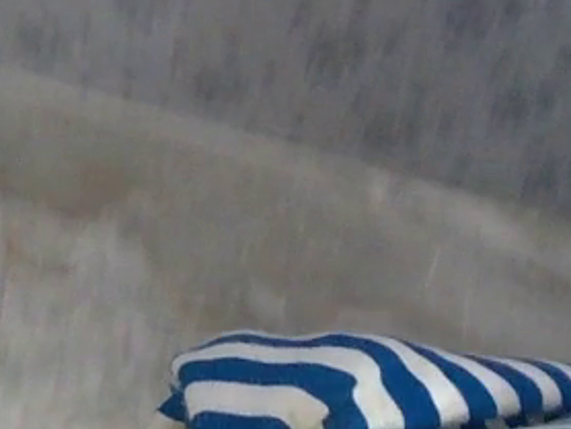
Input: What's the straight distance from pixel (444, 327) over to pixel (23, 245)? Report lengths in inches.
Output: 10.5
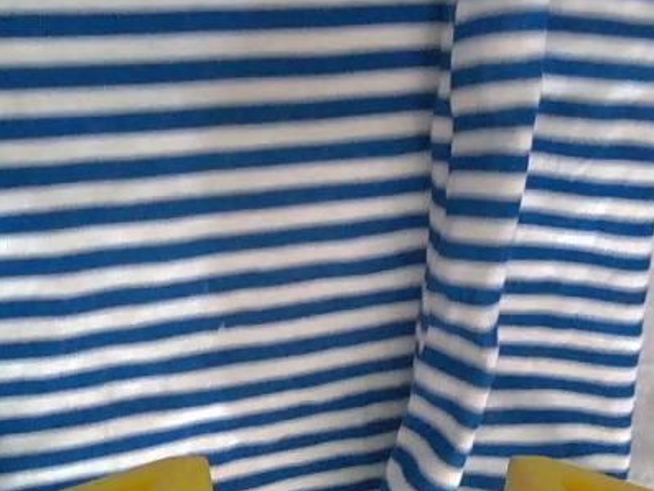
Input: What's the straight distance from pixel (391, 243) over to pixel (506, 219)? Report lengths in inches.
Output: 1.3
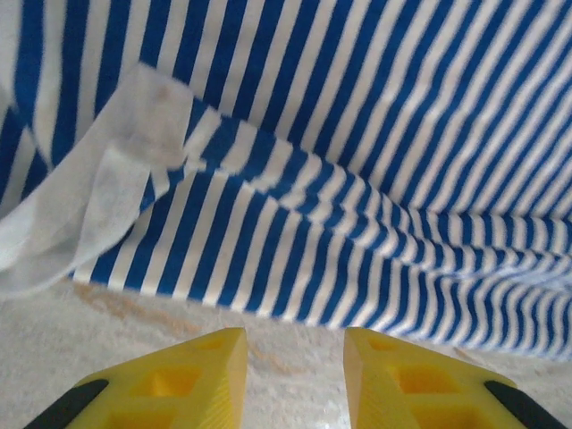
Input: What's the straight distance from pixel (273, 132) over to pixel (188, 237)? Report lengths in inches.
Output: 1.8
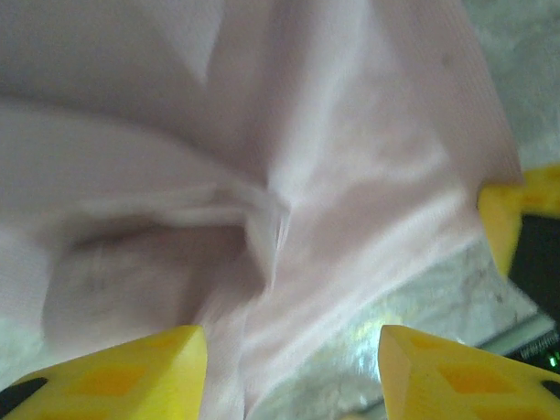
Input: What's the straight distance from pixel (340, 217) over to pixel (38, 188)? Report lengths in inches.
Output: 4.5
